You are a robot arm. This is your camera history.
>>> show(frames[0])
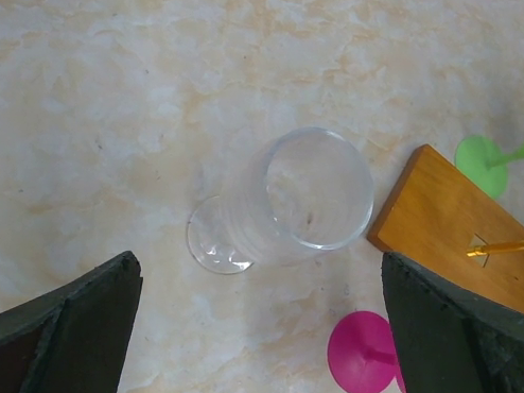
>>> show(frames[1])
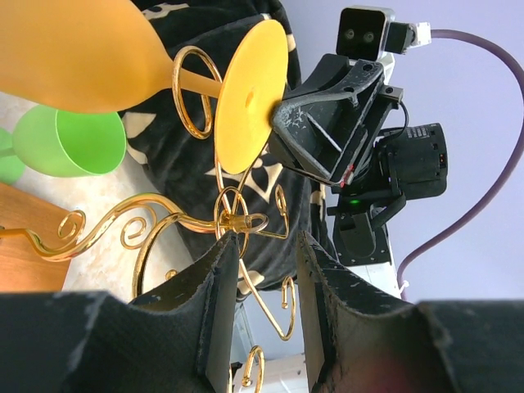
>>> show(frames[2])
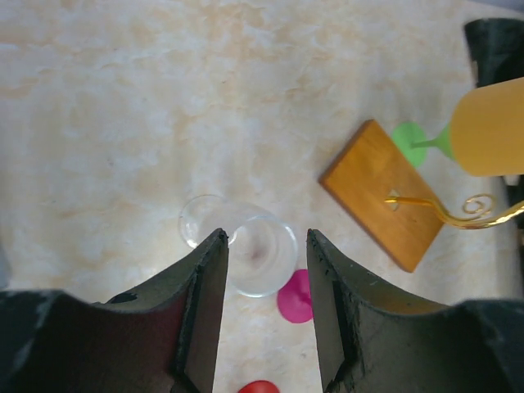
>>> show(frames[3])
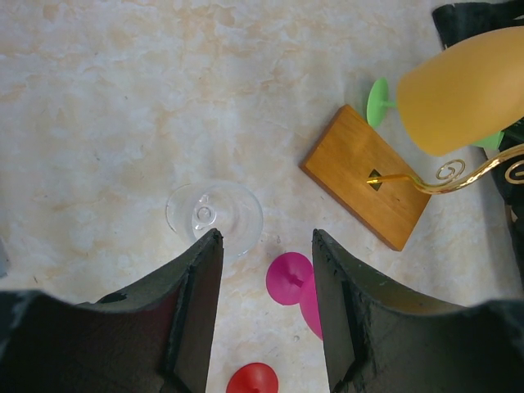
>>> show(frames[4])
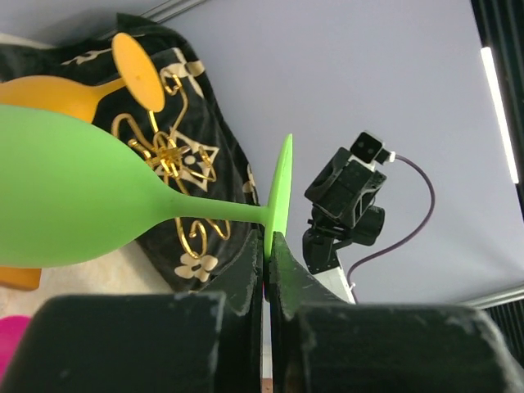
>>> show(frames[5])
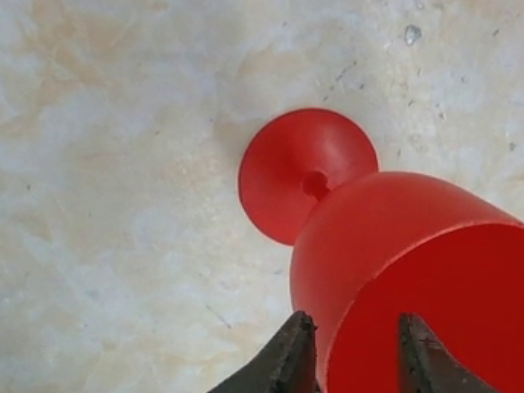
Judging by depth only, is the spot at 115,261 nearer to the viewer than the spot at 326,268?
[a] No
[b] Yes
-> [a] No
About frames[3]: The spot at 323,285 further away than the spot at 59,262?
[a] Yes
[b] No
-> [b] No
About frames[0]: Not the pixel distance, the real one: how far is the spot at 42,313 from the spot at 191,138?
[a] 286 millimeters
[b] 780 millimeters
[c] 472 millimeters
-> [a] 286 millimeters
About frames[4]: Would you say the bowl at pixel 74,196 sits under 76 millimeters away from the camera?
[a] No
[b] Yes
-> [a] No
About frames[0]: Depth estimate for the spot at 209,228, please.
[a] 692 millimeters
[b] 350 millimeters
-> [b] 350 millimeters
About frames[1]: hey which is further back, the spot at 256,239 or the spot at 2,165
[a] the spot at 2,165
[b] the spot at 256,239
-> [b] the spot at 256,239
